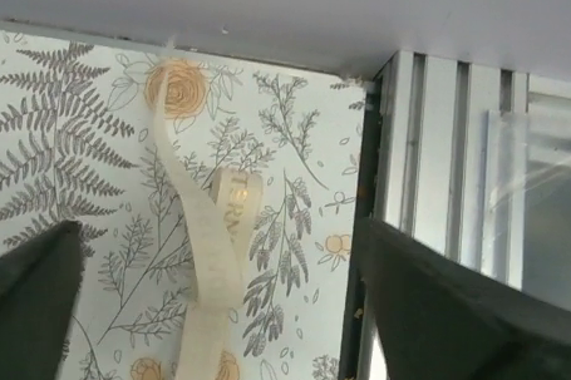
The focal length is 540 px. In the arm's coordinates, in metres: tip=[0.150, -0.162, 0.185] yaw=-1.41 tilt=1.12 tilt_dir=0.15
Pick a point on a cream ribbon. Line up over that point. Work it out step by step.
Cream ribbon: at (220, 226)
Where the gripper would land: (212, 271)
Offset right in the picture ≈ 0.004 m
Offset up in the picture ≈ 0.027 m
Picture right, in the arm's axes = (cos(yaw), sin(yaw)) = (cos(-1.41), sin(-1.41)) = (0.160, -0.987)
Picture up, in the arm's axes = (-sin(yaw), cos(yaw)) = (0.987, 0.160)
Move = offset right × picture right + offset up × picture up = 0.004 × (0.160, -0.987) + 0.027 × (0.987, 0.160) = (0.027, 0.000) m
Target = tip + move = (0.150, -0.162) + (0.027, 0.000) = (0.177, -0.162) m
Distance to move = √(0.027² + 0.000²) = 0.027 m
Lined up before moving (within 0.02 m)? 0.027 ≥ 0.02, so no
